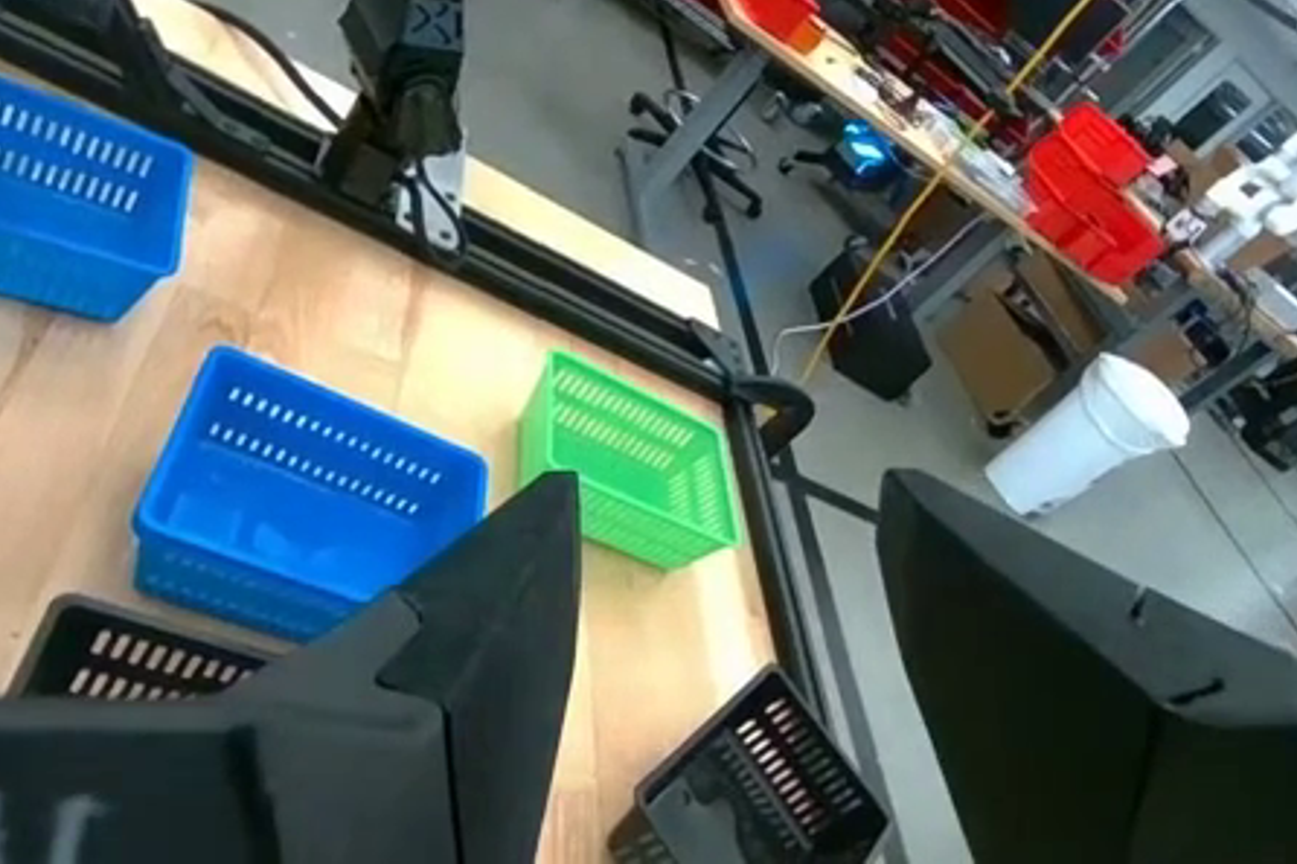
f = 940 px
(1) Give your best guess for how wide the green basket at column 644, row 455 is. No need to be exact. Tell me briefly.
Solution: Just about 154mm.
(2) What depth does the camera see the blue basket at column 4, row 193 at? No need to be exact. Tell me briefly.
Solution: Roughly 506mm from the viewpoint.
(3) Length of the straight line joining the blue basket at column 4, row 193 and the green basket at column 644, row 455? No need to be exact. Answer in a sentence.
Solution: I get 420mm.
(4) closer one? the green basket at column 644, row 455 / the black basket at column 754, row 795
Tell me briefly.
Solution: the black basket
